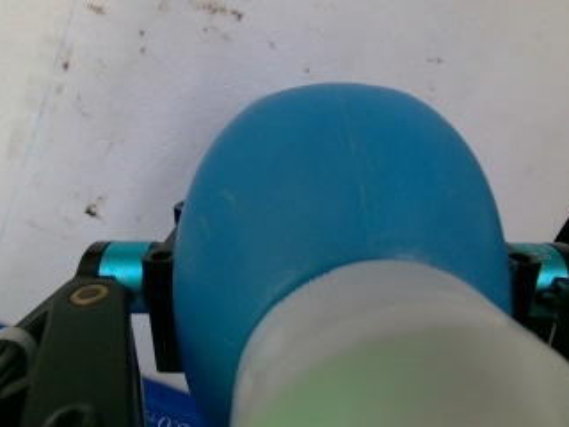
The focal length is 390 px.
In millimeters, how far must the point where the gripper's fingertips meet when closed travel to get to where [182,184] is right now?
122

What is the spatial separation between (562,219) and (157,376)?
10.41 inches

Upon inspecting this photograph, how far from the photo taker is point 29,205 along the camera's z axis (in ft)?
0.688

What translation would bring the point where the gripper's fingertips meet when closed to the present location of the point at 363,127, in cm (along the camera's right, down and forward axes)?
(0.8, -2.8, -2.3)

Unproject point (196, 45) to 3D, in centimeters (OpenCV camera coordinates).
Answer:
(-4.5, -8.5, 19.5)

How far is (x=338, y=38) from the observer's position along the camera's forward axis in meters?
0.199

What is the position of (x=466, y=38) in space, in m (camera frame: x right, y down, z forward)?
(0.096, -0.093, 0.202)

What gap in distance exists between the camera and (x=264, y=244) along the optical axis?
3.15 inches

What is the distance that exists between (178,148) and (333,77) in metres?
0.091

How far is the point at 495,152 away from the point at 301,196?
0.596 feet

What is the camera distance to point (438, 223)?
84 mm

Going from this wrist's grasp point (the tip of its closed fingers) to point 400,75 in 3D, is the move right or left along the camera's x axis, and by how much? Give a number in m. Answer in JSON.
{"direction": "right", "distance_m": 0.051}

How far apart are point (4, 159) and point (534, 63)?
0.288 meters

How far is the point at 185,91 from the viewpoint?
7.90 inches

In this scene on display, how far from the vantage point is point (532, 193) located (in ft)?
0.738

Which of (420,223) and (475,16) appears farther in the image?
(475,16)

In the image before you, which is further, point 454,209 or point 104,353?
point 454,209

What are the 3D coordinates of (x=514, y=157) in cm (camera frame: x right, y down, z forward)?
(13.2, -3.2, 21.9)

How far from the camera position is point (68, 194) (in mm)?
210

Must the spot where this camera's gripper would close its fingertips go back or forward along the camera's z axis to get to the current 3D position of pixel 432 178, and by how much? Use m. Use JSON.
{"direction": "back", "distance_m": 0.025}

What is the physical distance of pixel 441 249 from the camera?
0.270 ft

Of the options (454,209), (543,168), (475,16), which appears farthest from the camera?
(543,168)

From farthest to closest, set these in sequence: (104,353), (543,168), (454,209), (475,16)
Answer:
(543,168)
(475,16)
(454,209)
(104,353)

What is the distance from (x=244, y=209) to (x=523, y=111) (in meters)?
0.200

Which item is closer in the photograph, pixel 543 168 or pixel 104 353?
pixel 104 353

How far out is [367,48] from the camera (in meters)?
0.201
